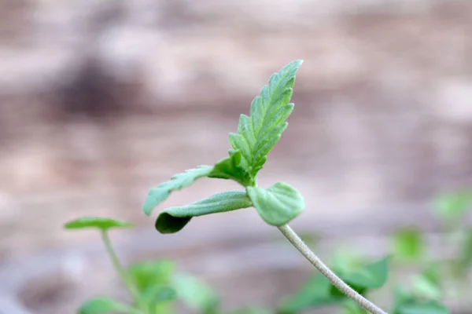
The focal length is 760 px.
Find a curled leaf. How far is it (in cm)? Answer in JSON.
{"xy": [200, 209], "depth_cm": 14.4}
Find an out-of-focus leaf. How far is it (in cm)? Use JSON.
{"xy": [96, 224], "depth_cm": 17.6}
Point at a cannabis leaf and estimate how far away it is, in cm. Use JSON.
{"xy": [266, 119], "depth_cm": 15.0}
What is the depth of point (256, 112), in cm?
15.4
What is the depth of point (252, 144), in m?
0.15
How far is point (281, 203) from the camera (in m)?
0.13
